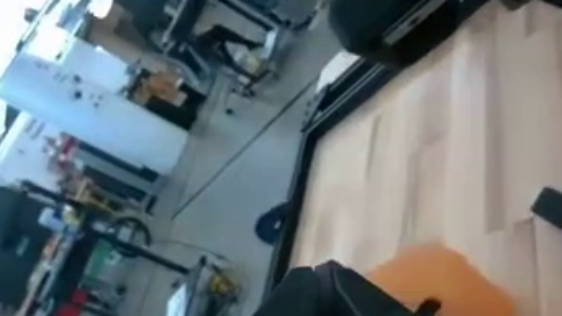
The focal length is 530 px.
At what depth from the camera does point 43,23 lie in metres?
4.392

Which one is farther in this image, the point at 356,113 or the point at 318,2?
the point at 318,2

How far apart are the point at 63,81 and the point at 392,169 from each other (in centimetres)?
441.3

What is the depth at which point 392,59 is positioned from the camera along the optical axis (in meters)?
0.231

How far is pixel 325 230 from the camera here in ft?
2.087

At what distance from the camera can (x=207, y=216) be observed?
423.9 centimetres

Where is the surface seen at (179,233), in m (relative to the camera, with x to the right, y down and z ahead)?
(-0.891, 0.663, 4.606)

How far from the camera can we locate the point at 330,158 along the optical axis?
726 mm

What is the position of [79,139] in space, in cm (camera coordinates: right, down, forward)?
(-173.1, -15.1, 454.9)

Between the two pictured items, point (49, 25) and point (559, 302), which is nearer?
point (559, 302)

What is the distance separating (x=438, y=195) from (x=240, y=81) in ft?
13.340

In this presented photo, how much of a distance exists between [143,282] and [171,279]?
9.37 inches

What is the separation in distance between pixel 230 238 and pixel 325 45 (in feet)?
4.799

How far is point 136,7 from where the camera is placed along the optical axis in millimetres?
4011

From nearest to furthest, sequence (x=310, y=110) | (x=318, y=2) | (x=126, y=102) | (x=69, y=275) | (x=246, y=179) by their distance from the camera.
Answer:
(x=310, y=110)
(x=69, y=275)
(x=246, y=179)
(x=318, y=2)
(x=126, y=102)

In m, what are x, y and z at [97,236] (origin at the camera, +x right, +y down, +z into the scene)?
(-1.190, 0.511, 3.391)

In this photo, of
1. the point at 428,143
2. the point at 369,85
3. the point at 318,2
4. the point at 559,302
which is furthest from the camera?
the point at 318,2

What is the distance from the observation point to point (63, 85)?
4.475m

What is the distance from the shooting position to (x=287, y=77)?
410.9 cm

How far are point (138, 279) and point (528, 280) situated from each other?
155.50 inches

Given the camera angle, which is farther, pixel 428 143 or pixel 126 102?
pixel 126 102

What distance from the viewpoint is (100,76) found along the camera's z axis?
15.047ft

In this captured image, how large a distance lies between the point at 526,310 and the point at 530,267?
0.030m
